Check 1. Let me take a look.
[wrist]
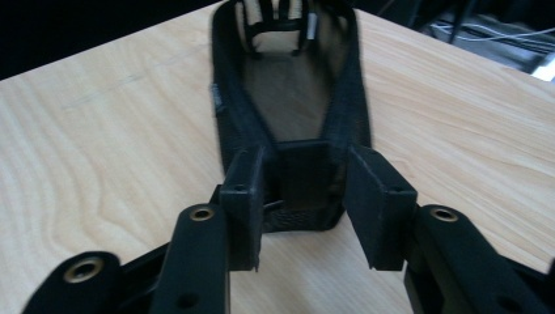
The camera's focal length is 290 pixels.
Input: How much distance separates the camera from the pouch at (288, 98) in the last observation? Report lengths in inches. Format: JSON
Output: {"result_in": 9.3}
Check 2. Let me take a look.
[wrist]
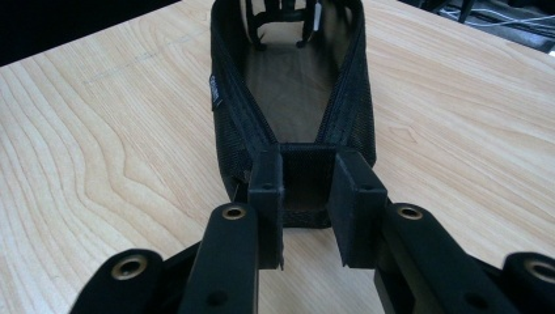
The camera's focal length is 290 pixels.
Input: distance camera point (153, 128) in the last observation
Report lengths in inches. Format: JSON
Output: {"result_in": 8.4}
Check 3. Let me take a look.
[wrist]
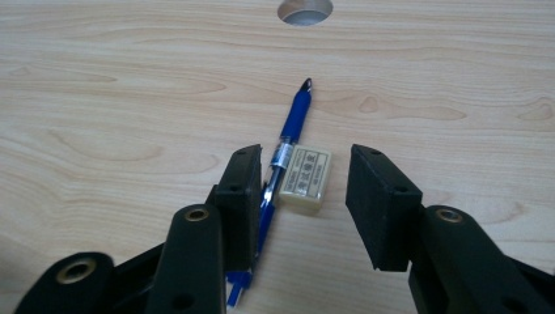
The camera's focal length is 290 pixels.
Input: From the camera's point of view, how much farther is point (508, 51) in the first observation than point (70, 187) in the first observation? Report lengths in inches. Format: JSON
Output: {"result_in": 48.6}
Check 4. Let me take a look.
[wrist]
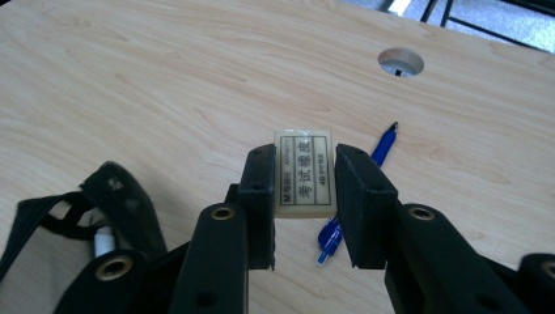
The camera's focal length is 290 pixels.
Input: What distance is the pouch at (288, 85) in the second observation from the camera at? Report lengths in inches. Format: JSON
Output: {"result_in": 9.5}
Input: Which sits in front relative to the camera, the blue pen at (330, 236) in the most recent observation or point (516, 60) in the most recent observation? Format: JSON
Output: {"result": "blue pen at (330, 236) in the most recent observation"}
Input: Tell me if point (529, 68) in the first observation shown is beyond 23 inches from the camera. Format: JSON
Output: {"result": true}
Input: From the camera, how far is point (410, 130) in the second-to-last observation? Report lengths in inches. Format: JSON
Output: {"result_in": 6.9}
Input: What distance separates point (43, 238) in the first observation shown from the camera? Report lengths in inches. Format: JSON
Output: {"result_in": 6.4}
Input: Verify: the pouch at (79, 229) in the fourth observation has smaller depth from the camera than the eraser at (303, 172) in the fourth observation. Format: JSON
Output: {"result": false}
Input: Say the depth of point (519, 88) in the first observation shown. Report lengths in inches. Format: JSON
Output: {"result_in": 10.2}
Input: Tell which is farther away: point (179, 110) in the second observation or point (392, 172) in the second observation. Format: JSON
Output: {"result": "point (179, 110) in the second observation"}
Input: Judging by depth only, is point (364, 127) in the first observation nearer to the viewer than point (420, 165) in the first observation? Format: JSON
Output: {"result": true}
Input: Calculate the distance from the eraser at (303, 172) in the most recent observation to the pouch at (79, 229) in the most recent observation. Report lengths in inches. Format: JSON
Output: {"result_in": 7.6}
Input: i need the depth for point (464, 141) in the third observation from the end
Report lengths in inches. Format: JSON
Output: {"result_in": 8.1}
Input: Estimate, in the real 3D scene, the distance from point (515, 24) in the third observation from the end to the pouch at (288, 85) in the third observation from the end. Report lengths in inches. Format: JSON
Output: {"result_in": 72.6}
